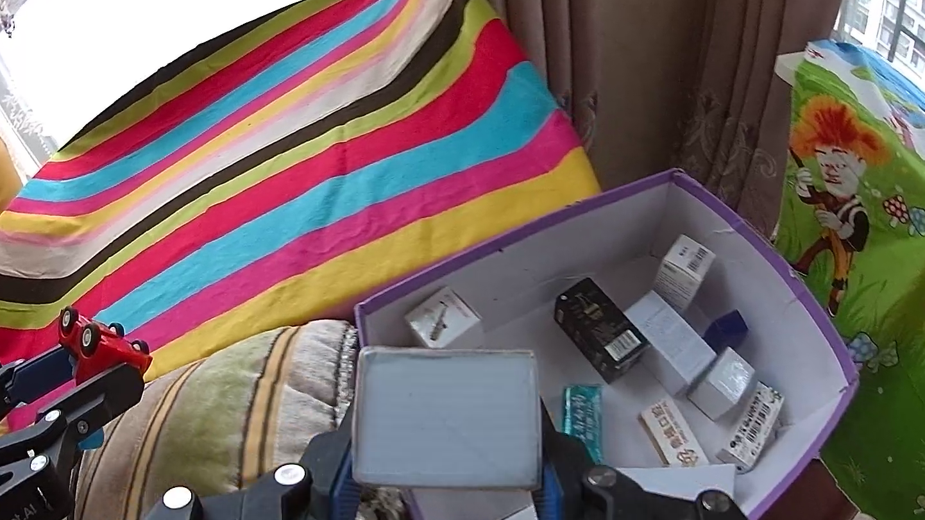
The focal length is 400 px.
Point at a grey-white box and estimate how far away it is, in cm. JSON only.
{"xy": [445, 418], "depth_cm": 8.5}
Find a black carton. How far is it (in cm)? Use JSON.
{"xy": [599, 328], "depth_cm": 30.3}
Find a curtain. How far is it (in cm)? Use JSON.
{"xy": [634, 27], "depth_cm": 57.8}
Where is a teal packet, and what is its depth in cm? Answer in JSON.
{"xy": [581, 418], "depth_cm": 27.7}
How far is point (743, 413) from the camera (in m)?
0.250
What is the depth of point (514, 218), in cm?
29.8
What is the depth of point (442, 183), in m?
0.335
